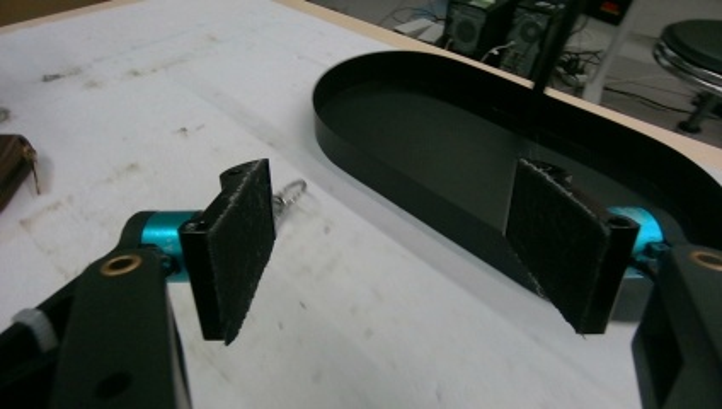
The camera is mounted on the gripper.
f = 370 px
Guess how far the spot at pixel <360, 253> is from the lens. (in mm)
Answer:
222 millimetres.
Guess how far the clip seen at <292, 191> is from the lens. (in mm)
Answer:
255 millimetres.
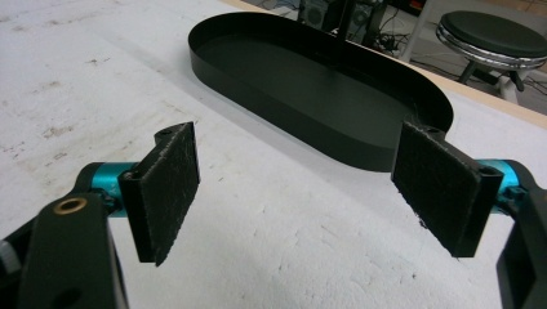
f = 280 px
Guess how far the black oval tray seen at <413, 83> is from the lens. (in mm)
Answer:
312 millimetres.
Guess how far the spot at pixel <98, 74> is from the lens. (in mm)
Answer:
297 millimetres.
